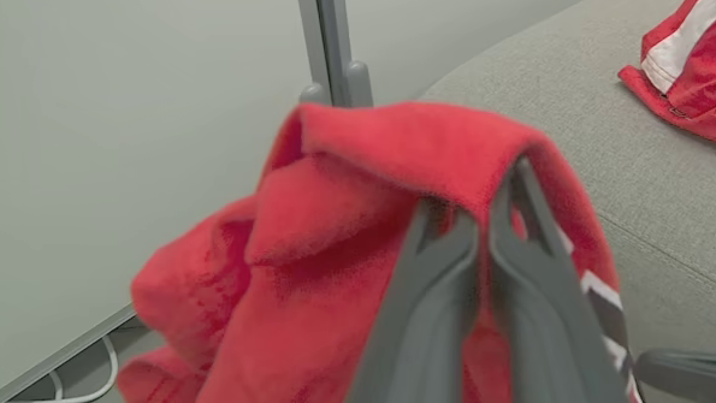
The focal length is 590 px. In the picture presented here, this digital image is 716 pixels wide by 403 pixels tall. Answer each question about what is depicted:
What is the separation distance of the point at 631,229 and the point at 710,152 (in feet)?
0.32

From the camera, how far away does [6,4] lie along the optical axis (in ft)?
1.82

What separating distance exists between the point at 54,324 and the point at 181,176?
0.658 feet

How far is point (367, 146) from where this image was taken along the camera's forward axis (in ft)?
0.32

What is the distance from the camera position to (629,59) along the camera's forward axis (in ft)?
1.77

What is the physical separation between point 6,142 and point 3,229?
0.294 ft

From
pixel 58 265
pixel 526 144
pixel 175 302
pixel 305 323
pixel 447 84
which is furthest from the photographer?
pixel 58 265

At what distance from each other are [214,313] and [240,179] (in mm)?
686

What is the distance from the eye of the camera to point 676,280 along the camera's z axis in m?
0.39

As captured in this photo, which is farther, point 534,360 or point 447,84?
point 447,84

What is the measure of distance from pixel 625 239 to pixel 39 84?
0.54 m

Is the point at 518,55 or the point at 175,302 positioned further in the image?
the point at 518,55

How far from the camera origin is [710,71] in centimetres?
41.7

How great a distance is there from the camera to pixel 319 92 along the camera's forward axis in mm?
819

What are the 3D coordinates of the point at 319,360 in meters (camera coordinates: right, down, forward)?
(-0.006, 0.028, 0.111)

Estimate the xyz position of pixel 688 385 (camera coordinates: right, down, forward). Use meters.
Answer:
(0.081, 0.047, 0.137)

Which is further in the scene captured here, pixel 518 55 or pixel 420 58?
pixel 420 58

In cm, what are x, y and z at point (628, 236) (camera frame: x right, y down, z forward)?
(20.2, 2.9, 41.5)

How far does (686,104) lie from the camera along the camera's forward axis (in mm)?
431

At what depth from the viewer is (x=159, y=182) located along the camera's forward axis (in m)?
0.74

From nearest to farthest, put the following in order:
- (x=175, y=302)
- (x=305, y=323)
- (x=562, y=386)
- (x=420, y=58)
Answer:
(x=562, y=386) → (x=305, y=323) → (x=175, y=302) → (x=420, y=58)

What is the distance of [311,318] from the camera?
11.3cm

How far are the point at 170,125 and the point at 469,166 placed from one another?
0.67m
